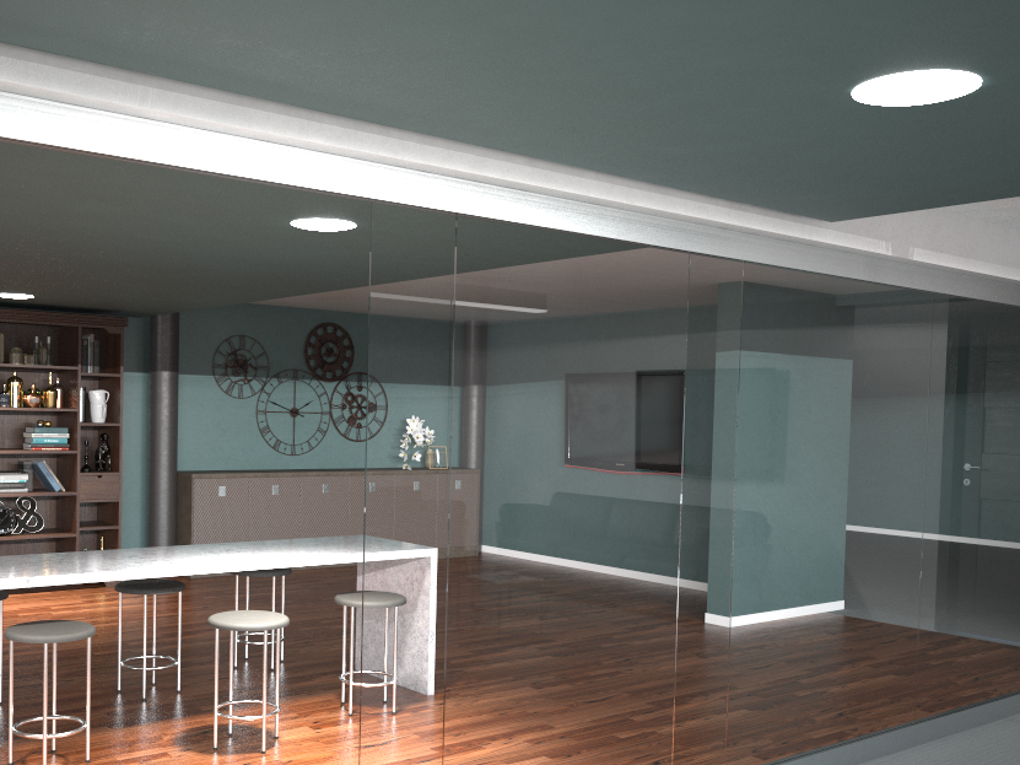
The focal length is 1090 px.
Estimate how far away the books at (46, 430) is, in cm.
789.1
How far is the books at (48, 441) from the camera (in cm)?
789.2
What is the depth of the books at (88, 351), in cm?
803.7
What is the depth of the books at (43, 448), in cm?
789.5
